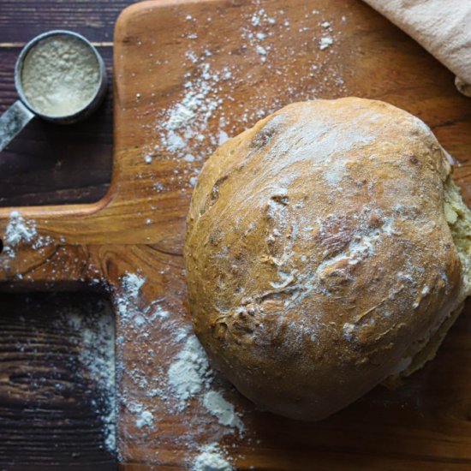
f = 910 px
The estimated width of the flour in measuring cup near column 60, row 75 is 6 centimeters.
Width-wise, the golden brown crust near column 321, row 252 comes in at 20 centimeters.
The Euclidean distance from the golden brown crust near column 321, row 252 to the flour in measuring cup near column 60, row 75 measures 26 centimeters.
